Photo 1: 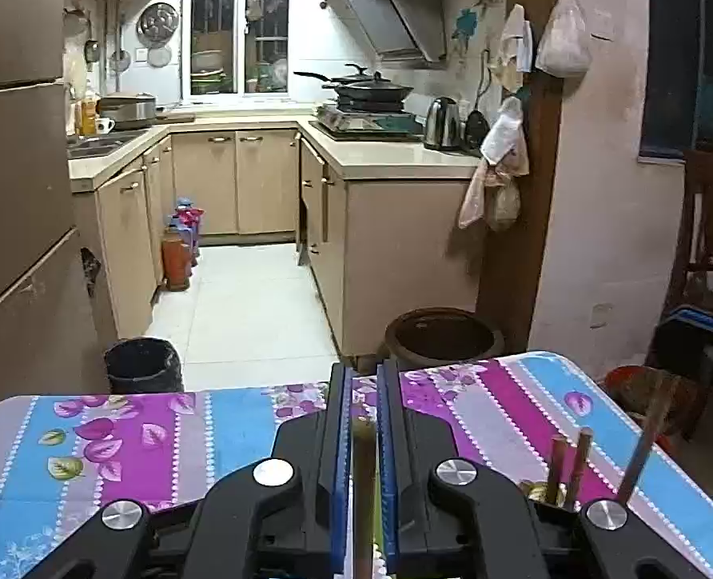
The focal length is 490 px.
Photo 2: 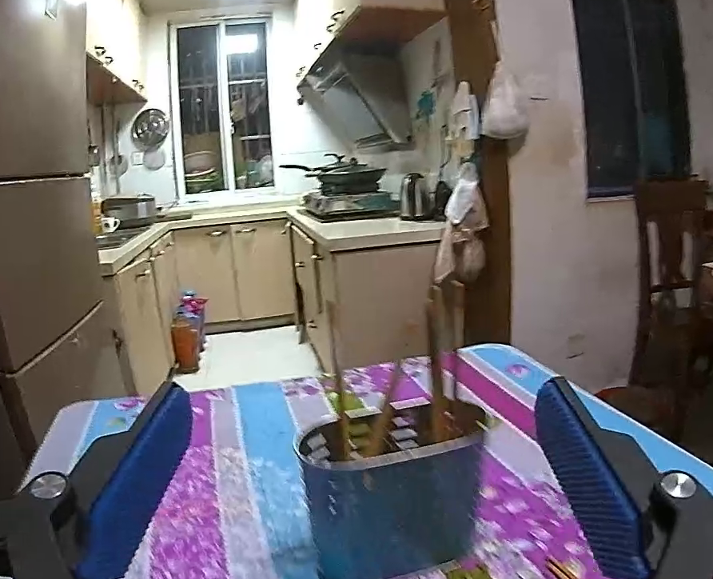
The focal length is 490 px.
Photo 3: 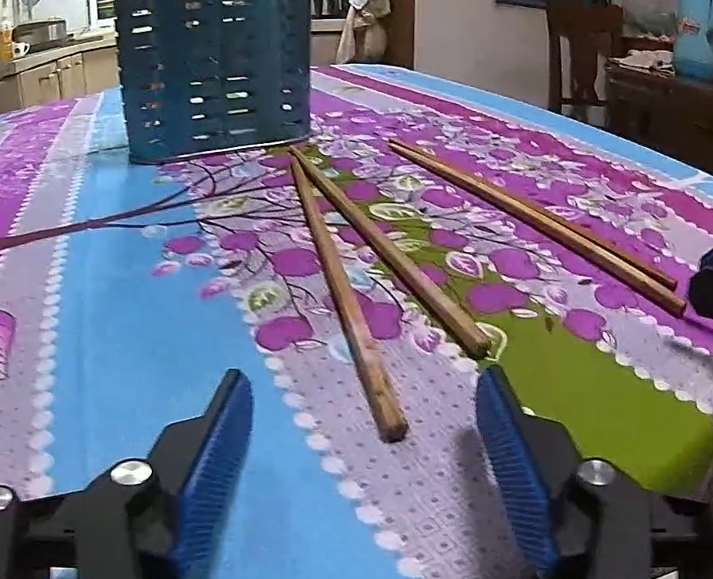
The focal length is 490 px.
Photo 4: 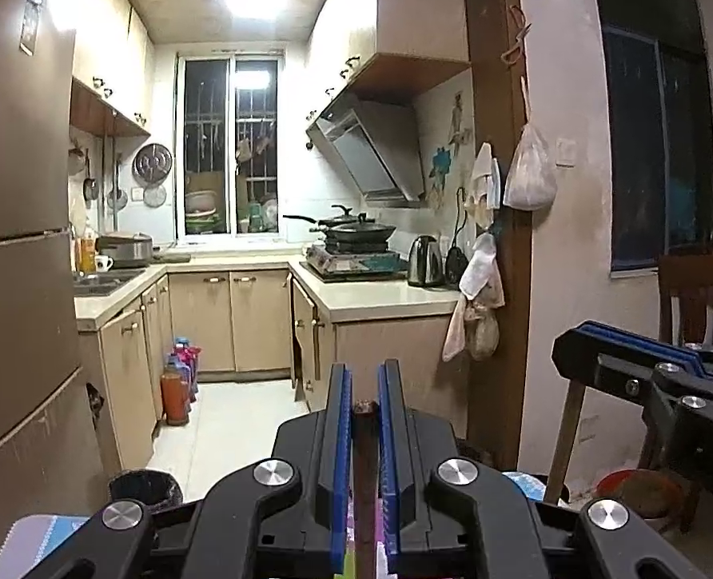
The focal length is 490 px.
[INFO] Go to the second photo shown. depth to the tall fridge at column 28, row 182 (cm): 82
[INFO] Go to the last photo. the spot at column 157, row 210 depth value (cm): 320
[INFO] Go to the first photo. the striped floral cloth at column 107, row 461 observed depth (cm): 44
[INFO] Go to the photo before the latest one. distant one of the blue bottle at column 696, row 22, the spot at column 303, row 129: blue bottle at column 696, row 22
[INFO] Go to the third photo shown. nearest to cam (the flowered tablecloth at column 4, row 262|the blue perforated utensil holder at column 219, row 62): flowered tablecloth
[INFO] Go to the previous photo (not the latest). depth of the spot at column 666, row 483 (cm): 11
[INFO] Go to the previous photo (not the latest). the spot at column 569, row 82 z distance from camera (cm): 181
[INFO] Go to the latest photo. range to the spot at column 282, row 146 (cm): 345
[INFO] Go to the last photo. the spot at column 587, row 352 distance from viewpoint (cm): 16
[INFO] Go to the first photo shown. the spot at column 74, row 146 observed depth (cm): 192
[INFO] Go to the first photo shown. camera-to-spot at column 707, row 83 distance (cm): 147
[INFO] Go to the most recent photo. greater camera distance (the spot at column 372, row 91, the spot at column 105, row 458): spot at column 372, row 91
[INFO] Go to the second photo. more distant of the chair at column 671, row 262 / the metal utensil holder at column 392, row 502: chair
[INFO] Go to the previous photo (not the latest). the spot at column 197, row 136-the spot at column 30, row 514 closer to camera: spot at column 30, row 514
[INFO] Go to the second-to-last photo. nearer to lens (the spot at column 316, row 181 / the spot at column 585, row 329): spot at column 585, row 329
